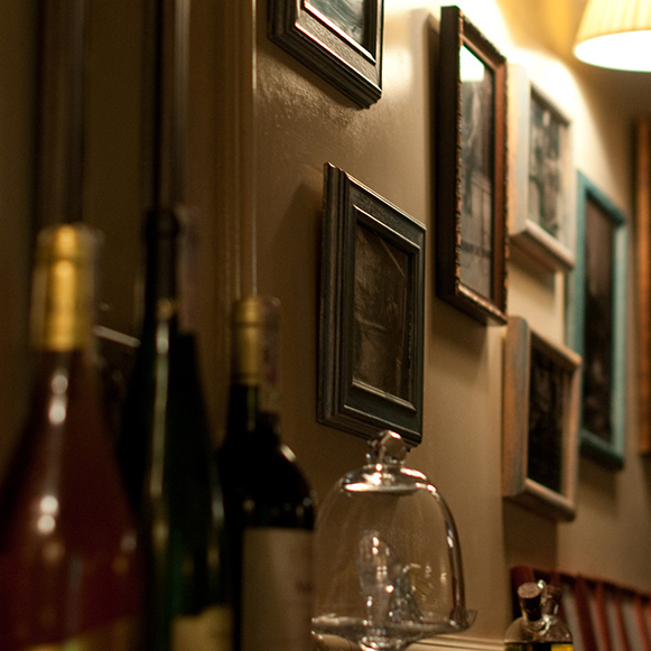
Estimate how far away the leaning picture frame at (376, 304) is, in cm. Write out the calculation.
Edges: (368, 188), (364, 437)
Real size ≈ 32.6 cm
Size in the image = √((368 − 364)² + (437 − 188)²) = 249 px
Focal length ≈ 1690 px
Depth = focal length × real size ÷ size in the image = 1690 × 32.6 ÷ 249 = 221.3 cm
